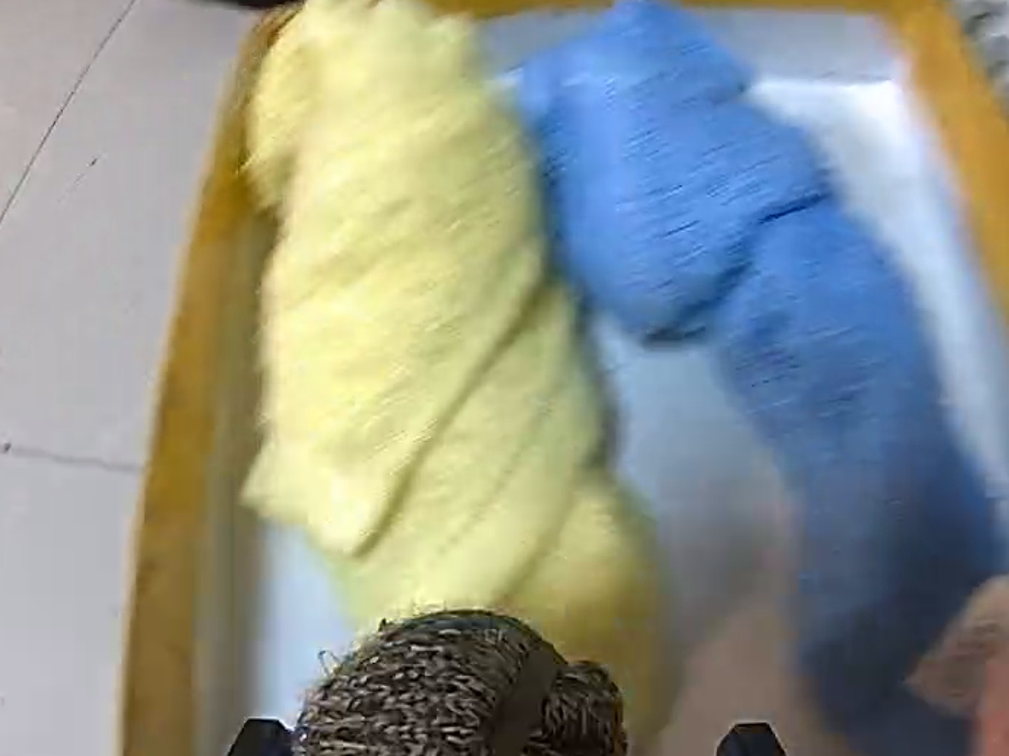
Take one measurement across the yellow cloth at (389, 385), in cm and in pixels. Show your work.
Real size ≈ 6.6 cm
Edge pixels: (261, 426), (577, 327)
Apparent size = sqrt((577 - 261)^2 + (426 - 327)^2) = 331 px
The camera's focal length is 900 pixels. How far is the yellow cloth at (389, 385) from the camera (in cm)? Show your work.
Distance = focal length * real size / apparent size = 900 * 6.6 / 331 = 17.9 cm
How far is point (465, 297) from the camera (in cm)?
16.3
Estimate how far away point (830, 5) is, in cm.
20.4
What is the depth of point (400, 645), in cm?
11.2
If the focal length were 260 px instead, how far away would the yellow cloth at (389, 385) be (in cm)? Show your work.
Distance = focal length * real size / apparent size = 260 * 6.6 / 331 = 5.2 cm
